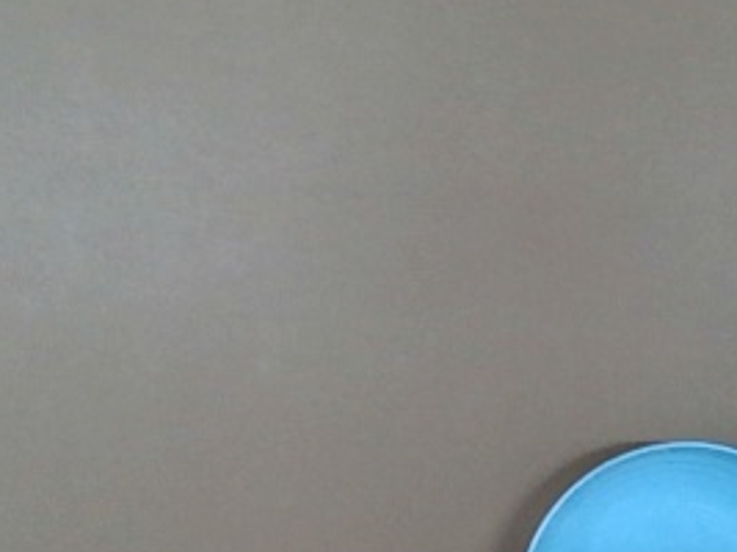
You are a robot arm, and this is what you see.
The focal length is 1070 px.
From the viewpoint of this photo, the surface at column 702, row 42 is 64.7 cm away.
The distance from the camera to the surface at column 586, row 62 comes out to 64.8 cm.
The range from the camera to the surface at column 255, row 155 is 65.3 cm.
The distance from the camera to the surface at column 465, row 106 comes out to 65.0 cm.
